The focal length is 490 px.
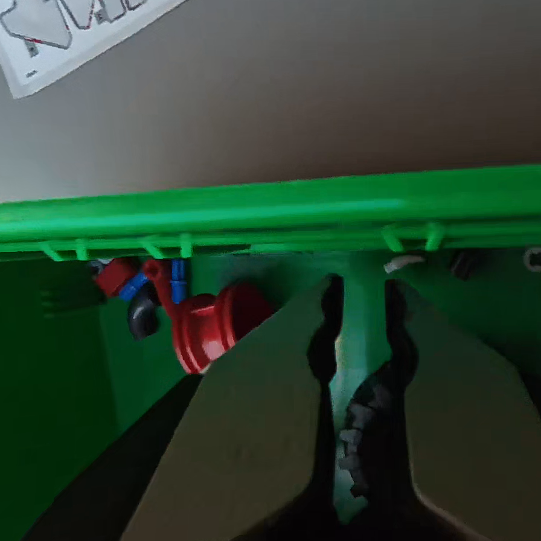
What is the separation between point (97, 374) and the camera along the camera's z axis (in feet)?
0.66

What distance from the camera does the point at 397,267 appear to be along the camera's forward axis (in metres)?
0.15

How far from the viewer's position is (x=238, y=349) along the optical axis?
0.10m

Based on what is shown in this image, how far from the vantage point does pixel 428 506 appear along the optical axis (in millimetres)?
63

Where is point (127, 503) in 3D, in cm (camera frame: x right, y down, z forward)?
(-2.0, 3.4, 7.2)

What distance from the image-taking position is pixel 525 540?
0.06 metres

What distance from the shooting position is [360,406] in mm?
146

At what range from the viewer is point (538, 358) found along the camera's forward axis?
13.8 centimetres

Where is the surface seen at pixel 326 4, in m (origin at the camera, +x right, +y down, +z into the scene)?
(0.020, -0.079, 0.158)

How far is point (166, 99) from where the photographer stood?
0.18 meters

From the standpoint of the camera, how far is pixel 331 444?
79mm
